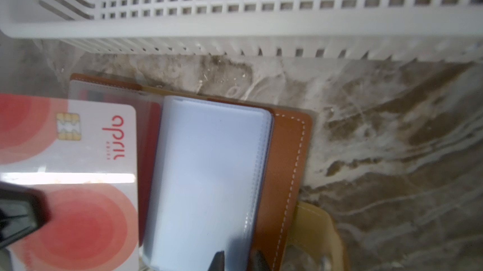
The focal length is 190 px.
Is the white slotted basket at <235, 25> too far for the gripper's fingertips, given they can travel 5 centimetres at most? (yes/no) Yes.
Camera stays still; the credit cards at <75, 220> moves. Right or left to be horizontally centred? Right.
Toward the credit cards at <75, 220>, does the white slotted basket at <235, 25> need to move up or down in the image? Down.
